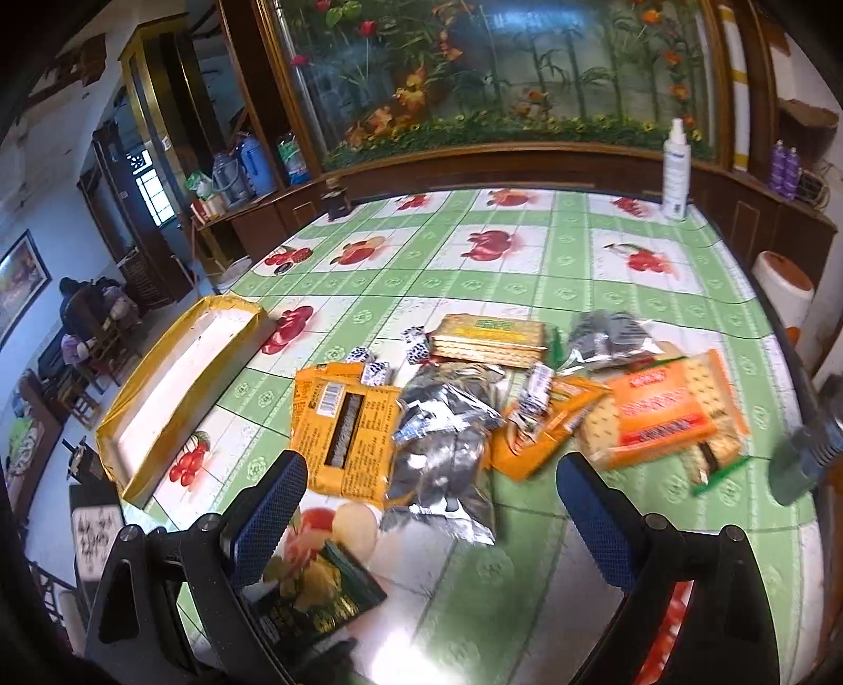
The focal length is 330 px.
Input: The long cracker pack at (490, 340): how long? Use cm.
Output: Roughly 9.3 cm.
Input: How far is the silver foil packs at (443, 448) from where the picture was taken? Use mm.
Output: Roughly 191 mm.
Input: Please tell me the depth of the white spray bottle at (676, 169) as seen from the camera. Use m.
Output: Roughly 0.321 m.
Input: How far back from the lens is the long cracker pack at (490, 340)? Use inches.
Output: Roughly 9.8 in.
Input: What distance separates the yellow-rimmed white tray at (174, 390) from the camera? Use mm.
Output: Roughly 347 mm.
